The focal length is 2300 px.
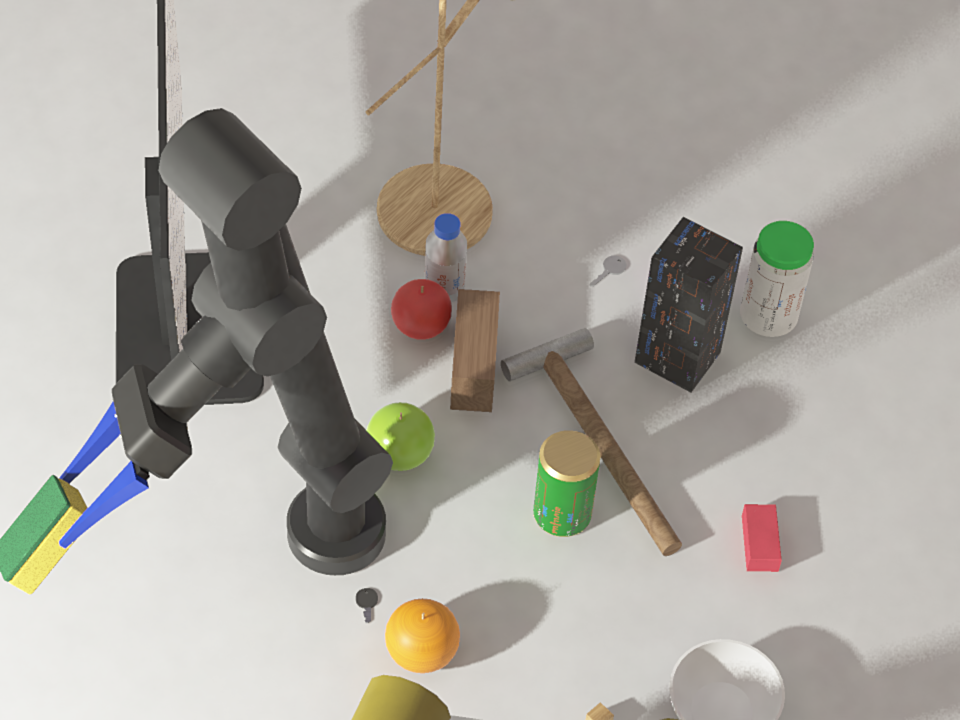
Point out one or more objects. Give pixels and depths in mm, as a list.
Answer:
- can (566, 483): 2467 mm
- block (475, 350): 2626 mm

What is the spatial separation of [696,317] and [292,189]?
75.3 centimetres

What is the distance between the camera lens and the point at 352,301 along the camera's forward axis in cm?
274.1

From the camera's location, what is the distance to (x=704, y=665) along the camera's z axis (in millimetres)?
2449

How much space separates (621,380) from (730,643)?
0.388 meters

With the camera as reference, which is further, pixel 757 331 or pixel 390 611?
pixel 757 331

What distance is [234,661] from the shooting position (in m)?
2.451

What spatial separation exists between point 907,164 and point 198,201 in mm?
1255

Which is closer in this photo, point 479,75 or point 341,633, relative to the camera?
point 341,633

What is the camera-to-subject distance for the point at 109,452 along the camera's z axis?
2.601m

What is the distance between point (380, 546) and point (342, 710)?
19.7 centimetres

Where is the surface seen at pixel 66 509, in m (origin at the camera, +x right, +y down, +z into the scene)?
(-0.377, 0.136, 2.098)

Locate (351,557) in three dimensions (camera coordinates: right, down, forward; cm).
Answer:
(-13.9, 21.4, 249.4)

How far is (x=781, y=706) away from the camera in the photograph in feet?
7.850

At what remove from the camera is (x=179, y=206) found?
2492mm

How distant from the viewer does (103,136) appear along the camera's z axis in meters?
2.878

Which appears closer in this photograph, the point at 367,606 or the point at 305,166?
the point at 367,606

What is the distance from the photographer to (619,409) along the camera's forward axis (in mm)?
2665
